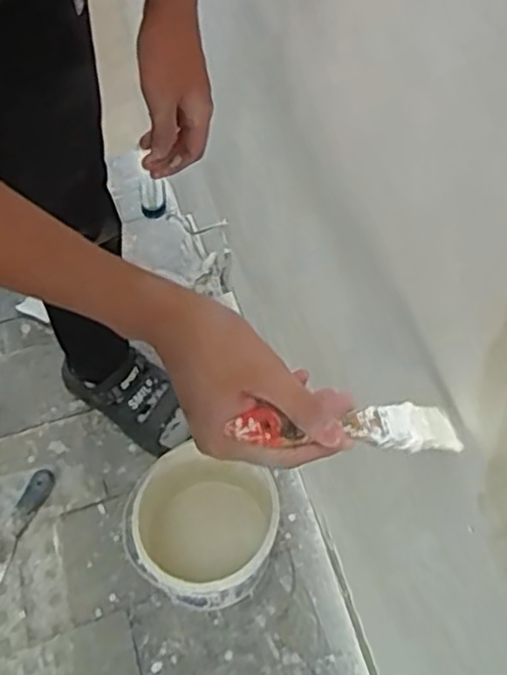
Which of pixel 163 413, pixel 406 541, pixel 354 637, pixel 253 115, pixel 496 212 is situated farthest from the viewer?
pixel 163 413

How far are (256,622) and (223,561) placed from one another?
0.106m

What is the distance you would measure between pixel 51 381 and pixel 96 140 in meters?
0.635

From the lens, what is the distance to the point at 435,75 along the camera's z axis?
14.50 inches

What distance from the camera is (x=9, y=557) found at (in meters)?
1.061

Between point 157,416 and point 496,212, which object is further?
point 157,416

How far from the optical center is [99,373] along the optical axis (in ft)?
3.555

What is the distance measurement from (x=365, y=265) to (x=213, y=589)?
504 mm

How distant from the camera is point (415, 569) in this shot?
672 millimetres

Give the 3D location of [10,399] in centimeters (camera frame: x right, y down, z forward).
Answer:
(-41.3, 9.9, 118.9)

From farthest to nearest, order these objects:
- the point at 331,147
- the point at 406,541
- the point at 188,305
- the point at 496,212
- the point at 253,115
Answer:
the point at 253,115, the point at 406,541, the point at 331,147, the point at 188,305, the point at 496,212

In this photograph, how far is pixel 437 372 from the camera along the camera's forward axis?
502 millimetres

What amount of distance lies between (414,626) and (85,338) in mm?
632

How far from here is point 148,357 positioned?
1.149m

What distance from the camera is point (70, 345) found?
3.513 feet

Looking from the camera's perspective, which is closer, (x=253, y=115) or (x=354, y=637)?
(x=253, y=115)

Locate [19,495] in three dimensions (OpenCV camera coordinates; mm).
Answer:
(-360, 237, 1102)

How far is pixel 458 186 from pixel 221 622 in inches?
32.66

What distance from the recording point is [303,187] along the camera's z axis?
67.9cm

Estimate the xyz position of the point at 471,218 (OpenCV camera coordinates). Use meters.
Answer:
(0.129, -0.071, 0.383)

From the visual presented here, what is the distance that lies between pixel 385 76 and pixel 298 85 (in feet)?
0.630

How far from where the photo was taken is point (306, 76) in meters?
0.575

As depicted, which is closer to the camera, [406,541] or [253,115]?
[406,541]
